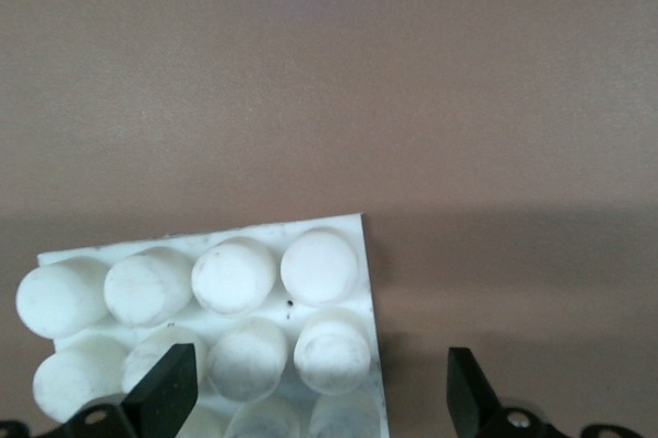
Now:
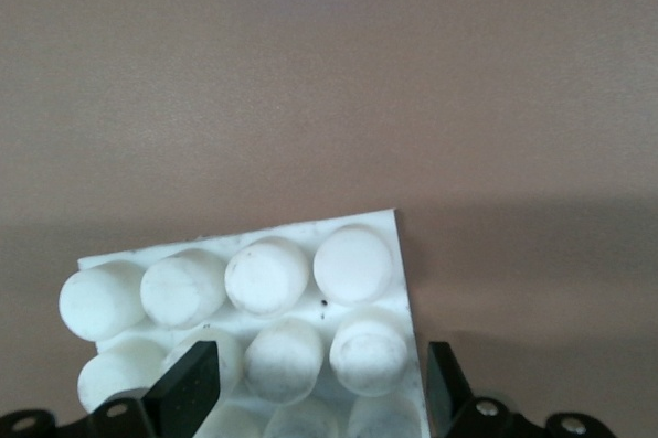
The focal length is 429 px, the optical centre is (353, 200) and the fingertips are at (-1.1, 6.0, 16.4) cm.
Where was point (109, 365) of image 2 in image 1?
[68, 363]
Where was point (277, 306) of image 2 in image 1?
[243, 305]
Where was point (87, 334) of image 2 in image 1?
[45, 332]
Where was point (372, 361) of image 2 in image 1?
[335, 360]
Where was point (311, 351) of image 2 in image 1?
[276, 351]
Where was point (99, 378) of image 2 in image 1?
[57, 377]
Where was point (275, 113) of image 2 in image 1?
[247, 115]
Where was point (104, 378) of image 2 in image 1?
[62, 377]
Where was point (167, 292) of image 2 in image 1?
[132, 290]
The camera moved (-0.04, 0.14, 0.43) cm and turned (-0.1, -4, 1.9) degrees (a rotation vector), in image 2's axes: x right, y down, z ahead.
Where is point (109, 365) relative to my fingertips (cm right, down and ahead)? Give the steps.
Match in image 1: (68, 363)
Lens distortion: small
Corrected for the turn = (68, 363) rotated by (0.1, 4, -1.9) degrees = (115, 364)
Disparity in x = 115 - 109 = 6 px, too small to triangulate
Estimated depth ~ 15.5 cm
Right of the camera ~ -8.9 cm
Down from the camera ~ 6.1 cm
Offset = (right, down, depth) - fingertips = (-8.9, 6.1, 15.5) - (-1.1, 6.0, 16.4) = (-7.8, 0.1, -0.9) cm
Would closing now pinch that exact spot? no
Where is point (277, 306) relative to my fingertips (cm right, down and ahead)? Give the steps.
Match in image 1: (243, 305)
Lens distortion: small
Corrected for the turn = (243, 305) rotated by (0.1, 4, -1.9) degrees = (278, 306)
Disparity in x = 278 - 277 = 1 px, too small to triangulate
Estimated depth ~ 14.7 cm
Right of the camera = (x - centre x) * depth / focal length = (277 - 353) * 14.7 / 429 = -2.6 cm
Down from the camera = (y - centre y) * depth / focal length = (306 - 200) * 14.7 / 429 = 3.6 cm
Offset = (right, down, depth) - fingertips = (-2.6, 3.6, 14.7) - (-1.1, 6.0, 16.4) = (-1.5, -2.4, -1.7) cm
Would closing now pinch that exact spot? no
